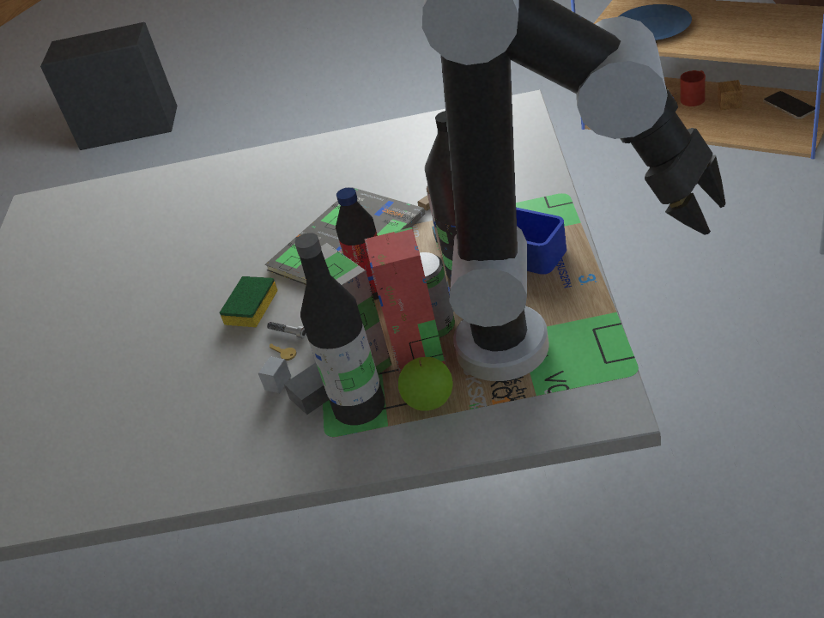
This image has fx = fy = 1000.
> Which of the bottle near (337, 340) and the bolt is at the front, depth-wise? Format: JSON
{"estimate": "bottle"}
> Estimate the physical length of the sponge near (248, 301) from the picture. Measure in cm. Format: JSON
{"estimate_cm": 10}
> How wide does the hand have to open to take the bottle near (337, 340) in cm? Format: JSON
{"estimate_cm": 7}
> Set the gripper width for the box near (403, 296): how wide is it in cm? Format: JSON
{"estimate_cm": 7}
> camera to the sponge near (248, 301) distance pls
Measure in cm. Format: JSON
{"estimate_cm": 161}
> How far off is the box near (403, 296) from whoever took this picture in cm? Format: JSON
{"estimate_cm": 134}
